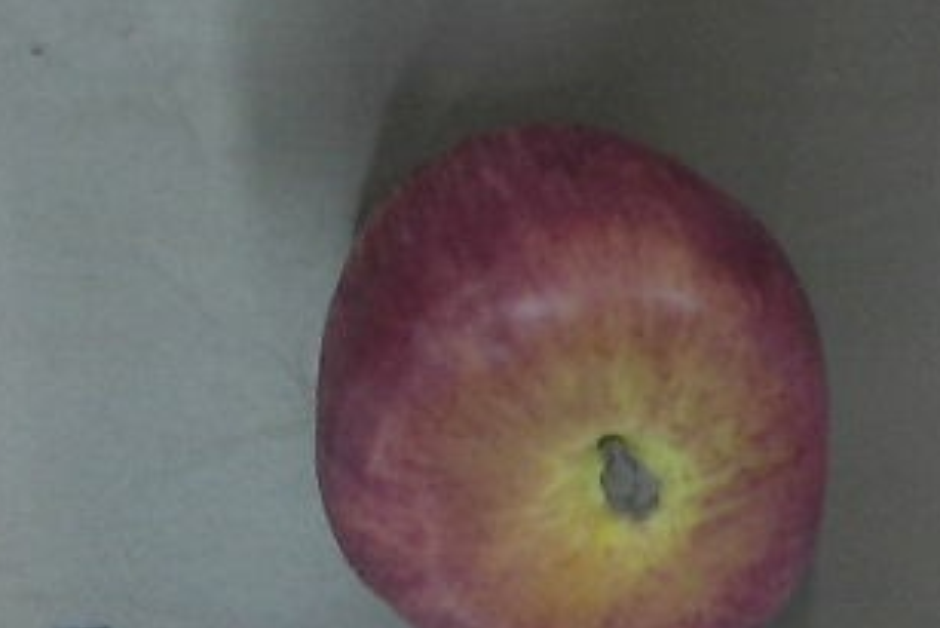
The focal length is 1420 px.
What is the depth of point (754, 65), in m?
0.230
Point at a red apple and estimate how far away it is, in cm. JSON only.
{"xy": [567, 445], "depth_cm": 18.4}
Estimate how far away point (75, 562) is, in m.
0.255
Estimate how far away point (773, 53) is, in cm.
22.9
